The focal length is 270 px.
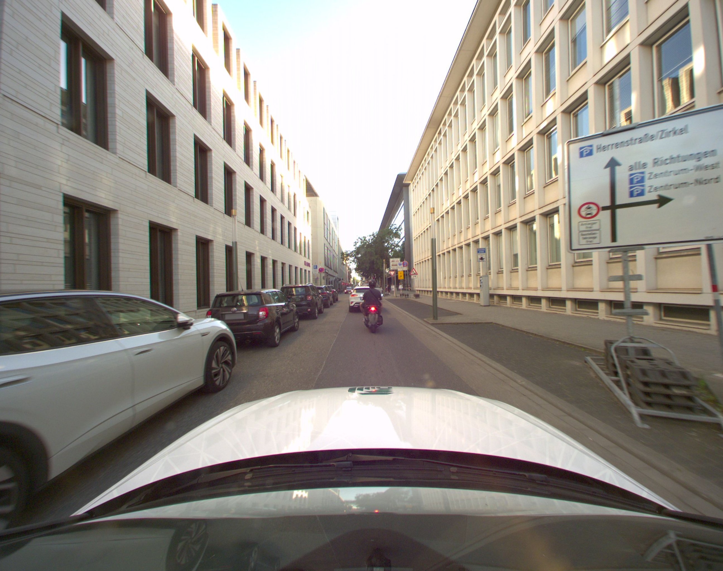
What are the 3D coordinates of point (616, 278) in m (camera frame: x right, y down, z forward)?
(7.26, -0.16, 7.86)

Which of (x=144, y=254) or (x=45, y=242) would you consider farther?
(x=144, y=254)

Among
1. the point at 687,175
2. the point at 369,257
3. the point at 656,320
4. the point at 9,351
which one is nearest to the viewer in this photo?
the point at 9,351

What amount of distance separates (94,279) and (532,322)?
12866mm

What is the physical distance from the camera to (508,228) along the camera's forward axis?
13349 millimetres

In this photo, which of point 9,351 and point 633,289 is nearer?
point 9,351

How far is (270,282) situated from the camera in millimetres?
20004

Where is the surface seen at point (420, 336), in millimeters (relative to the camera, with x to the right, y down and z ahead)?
(1616, 1558, 8135)

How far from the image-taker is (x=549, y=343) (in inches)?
247

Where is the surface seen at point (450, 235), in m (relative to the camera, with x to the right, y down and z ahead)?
(6.59, -3.73, 21.18)

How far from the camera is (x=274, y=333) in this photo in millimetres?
6834

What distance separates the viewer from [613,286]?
7.97m

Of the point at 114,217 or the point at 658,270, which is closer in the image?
the point at 658,270

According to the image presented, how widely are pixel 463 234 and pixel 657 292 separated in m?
12.6

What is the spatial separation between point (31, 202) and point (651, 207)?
34.9 ft

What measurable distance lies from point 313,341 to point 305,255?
2742 centimetres

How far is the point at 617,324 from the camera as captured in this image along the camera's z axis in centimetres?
732

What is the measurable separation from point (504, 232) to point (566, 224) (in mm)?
10293

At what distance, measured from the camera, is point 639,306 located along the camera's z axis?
7.30 m

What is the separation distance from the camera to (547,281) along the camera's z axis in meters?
10.7

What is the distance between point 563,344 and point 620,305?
3509 mm

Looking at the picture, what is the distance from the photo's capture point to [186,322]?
129 inches

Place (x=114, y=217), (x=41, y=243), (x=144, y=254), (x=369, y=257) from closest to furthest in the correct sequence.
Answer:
(x=41, y=243) → (x=114, y=217) → (x=144, y=254) → (x=369, y=257)
